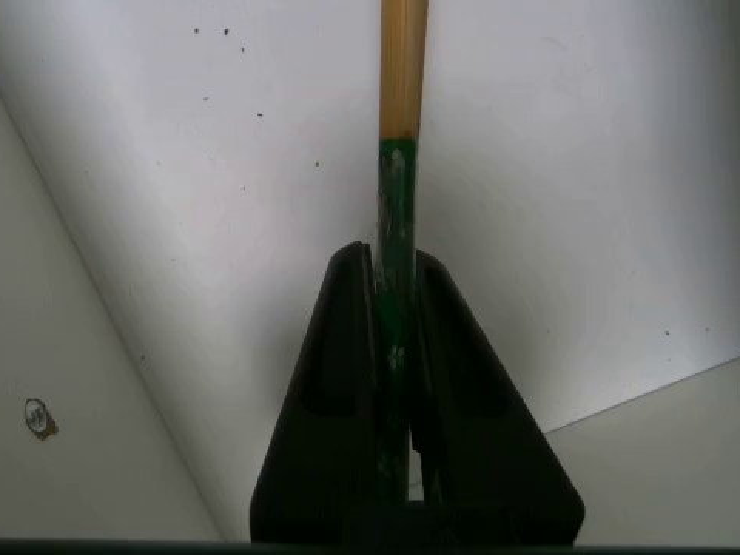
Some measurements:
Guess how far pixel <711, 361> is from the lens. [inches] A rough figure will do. 8
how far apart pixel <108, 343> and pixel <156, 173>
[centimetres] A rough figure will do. 6
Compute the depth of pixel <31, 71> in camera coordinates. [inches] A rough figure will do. 6
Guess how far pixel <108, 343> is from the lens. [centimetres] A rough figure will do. 17
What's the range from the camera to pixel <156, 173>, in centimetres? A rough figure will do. 17
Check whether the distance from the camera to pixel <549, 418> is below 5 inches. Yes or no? No.
